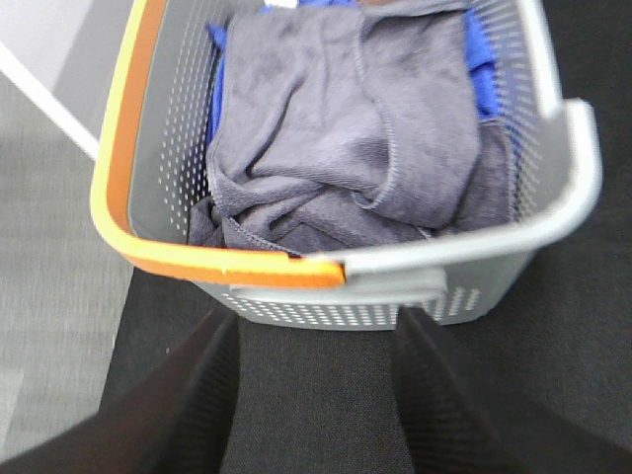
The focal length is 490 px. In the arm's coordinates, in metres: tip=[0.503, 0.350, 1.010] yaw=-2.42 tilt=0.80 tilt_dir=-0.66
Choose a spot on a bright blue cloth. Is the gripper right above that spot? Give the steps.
Bright blue cloth: pixel (479, 53)
Spot straight below the gripper: (373, 406)
Offset right in the image ~ 0.103 m
Offset up in the image ~ 0.276 m
Image right, in the arm's axes = (cos(yaw), sin(yaw)) = (cos(-2.42), sin(-2.42)) = (-0.751, -0.661)
Image up, in the arm's axes = (-sin(yaw), cos(yaw)) = (0.661, -0.751)
Move = offset right * image right + offset up * image up = 0.103 * (-0.751, -0.661) + 0.276 * (0.661, -0.751) = (0.105, -0.275) m
Goal = tip + move = (0.503, 0.350) + (0.105, -0.275) = (0.608, 0.075) m
Distance to move = sqrt(0.105**2 + (-0.275)**2) = 0.294 m
Lined up (within 0.02 m)? 0.294 >= 0.02, so no
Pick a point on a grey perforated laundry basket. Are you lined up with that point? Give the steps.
Grey perforated laundry basket: pixel (150, 175)
Spot straight below the gripper: (373, 406)
Offset right in the image ~ -0.134 m
Offset up in the image ~ 0.135 m
Image right, in the arm's axes = (cos(yaw), sin(yaw)) = (cos(-2.42), sin(-2.42)) = (-0.751, -0.661)
Image up, in the arm's axes = (-sin(yaw), cos(yaw)) = (0.661, -0.751)
Move = offset right * image right + offset up * image up = -0.134 * (-0.751, -0.661) + 0.135 * (0.661, -0.751) = (0.190, -0.013) m
Goal = tip + move = (0.503, 0.350) + (0.190, -0.013) = (0.693, 0.337) m
Distance to move = sqrt(0.190**2 + (-0.013)**2) = 0.190 m
Lined up (within 0.02 m)? 0.190 >= 0.02, so no
